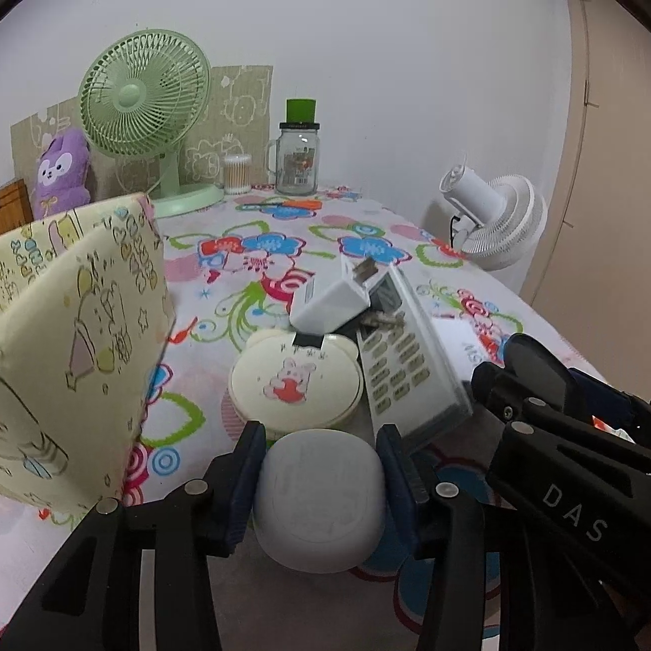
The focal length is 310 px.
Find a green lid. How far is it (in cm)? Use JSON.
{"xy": [301, 110], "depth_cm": 41.3}
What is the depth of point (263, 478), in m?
0.097
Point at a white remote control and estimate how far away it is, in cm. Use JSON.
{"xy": [408, 361], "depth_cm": 14.2}
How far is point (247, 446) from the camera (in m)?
0.099
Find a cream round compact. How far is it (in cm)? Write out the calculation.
Position in the image: (294, 383)
Edges: (228, 391), (360, 368)
Apparent size = sqrt((360 - 228)**2 + (391 - 368)**2) = 134 px
Real size ~ 7.4 cm
Distance from the camera = focal length * real size / apparent size = 310 * 7.4 / 134 = 17.1 cm
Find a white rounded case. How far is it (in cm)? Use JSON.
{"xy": [319, 506], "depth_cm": 8.9}
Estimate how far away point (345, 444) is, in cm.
10.6
